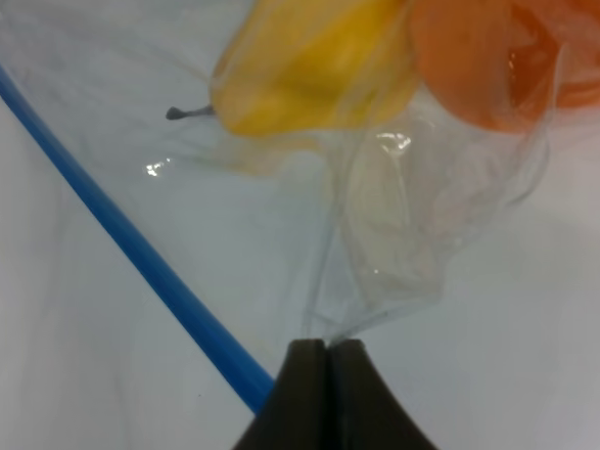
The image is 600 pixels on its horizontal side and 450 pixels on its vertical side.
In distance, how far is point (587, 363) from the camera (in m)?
0.19

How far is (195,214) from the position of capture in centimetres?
27.9

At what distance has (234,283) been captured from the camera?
0.867 ft

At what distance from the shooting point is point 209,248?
273 millimetres

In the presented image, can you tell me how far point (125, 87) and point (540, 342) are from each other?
0.23 metres

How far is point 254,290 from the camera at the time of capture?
0.848ft

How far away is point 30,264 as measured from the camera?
13.08 inches

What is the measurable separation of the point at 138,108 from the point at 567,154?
207 millimetres

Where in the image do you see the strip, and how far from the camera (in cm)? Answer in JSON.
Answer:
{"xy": [133, 243], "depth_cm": 29.8}

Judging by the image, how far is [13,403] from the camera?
0.33 metres

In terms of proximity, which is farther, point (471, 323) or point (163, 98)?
point (163, 98)

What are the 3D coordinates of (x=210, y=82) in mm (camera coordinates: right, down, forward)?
(-42, -66, 287)

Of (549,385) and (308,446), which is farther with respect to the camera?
(549,385)

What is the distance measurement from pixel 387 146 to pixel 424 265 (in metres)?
0.05

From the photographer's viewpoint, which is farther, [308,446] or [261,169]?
[261,169]

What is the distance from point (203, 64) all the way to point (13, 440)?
0.715 feet

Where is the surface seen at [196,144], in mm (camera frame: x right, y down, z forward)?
(-47, -37, 284)

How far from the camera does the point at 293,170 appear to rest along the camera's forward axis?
0.25 metres
